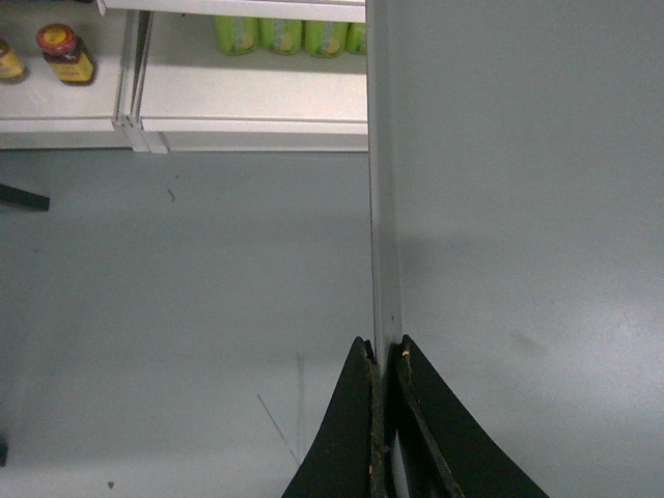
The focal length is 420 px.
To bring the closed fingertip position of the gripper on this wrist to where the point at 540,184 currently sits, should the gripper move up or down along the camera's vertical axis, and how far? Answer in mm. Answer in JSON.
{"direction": "up", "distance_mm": 44}

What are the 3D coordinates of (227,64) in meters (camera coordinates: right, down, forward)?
(-0.264, -0.445, 0.962)

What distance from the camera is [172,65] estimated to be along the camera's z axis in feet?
3.108

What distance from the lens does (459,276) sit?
0.366 feet

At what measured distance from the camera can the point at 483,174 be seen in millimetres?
121

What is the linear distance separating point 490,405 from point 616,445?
3.5cm

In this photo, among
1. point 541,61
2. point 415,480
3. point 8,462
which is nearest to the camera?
point 415,480

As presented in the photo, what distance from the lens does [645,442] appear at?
0.106 m

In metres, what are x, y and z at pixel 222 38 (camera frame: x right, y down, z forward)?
(-0.268, -0.489, 0.932)

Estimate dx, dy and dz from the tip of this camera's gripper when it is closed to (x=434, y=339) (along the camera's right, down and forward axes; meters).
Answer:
(0.015, -0.001, 0.009)

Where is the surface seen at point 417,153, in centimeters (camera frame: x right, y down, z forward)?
(2.2, -3.1, 12.3)

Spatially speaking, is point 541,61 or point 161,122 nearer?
point 541,61

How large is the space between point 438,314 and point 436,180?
1.51 inches

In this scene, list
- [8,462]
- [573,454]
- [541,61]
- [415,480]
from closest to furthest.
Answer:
[415,480] → [573,454] → [541,61] → [8,462]

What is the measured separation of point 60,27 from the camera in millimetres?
823

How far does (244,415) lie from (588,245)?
0.856 m

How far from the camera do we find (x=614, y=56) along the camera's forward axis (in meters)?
0.133

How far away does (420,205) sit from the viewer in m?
0.113

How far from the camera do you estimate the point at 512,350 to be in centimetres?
10.8

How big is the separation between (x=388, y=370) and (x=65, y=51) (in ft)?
3.293

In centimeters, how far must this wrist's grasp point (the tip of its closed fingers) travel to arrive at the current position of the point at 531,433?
4.2

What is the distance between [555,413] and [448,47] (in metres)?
0.109

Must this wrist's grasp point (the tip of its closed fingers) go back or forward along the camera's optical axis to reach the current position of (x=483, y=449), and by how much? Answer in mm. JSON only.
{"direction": "back", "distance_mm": 35}

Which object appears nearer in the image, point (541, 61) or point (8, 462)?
point (541, 61)

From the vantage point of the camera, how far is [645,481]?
4.09 inches

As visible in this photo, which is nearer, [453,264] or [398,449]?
[398,449]

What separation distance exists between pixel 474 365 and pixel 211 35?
1092 millimetres
